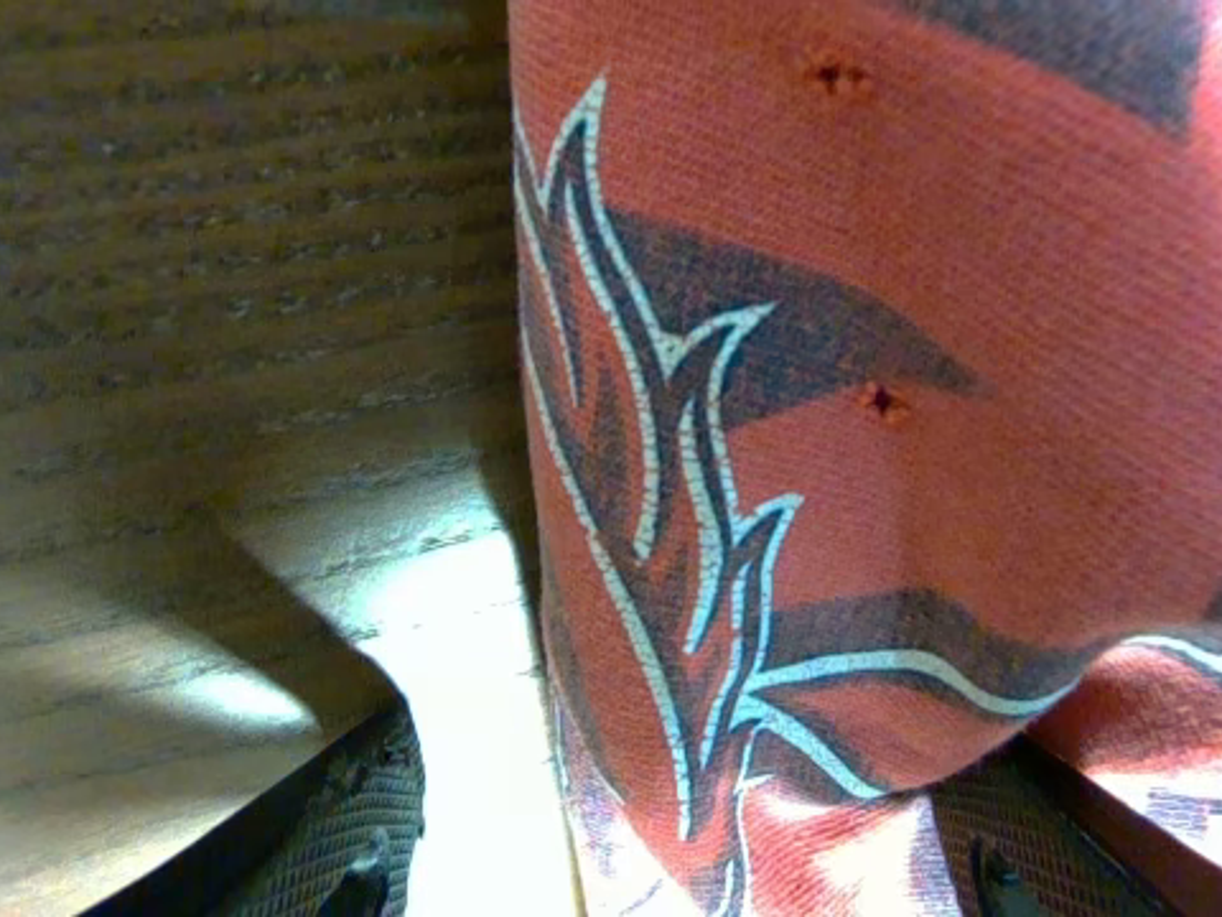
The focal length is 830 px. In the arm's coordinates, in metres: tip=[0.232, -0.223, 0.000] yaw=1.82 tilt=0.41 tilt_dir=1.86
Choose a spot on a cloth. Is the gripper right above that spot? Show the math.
Cloth: pixel (1004, 304)
Where the gripper would land: (670, 752)
Error right in the picture ~ 0.016 m
Error up in the picture ~ 0.056 m
Picture right, in the arm's axes = (cos(yaw), sin(yaw)) = (cos(1.82), sin(1.82)) = (-0.247, 0.969)
Picture up, in the arm's axes = (-sin(yaw), cos(yaw)) = (-0.969, -0.247)
Move = error right * picture right + error up * picture up = 0.016 * (-0.247, 0.969) + 0.056 * (-0.969, -0.247) = (-0.058, 0.002) m
New position = tip + move = (0.232, -0.223) + (-0.058, 0.002) = (0.174, -0.221) m
Distance to move = sqrt((-0.058)**2 + 0.002**2) = 0.058 m
Lined up (within 0.02 m)? 0.058 >= 0.02, so no
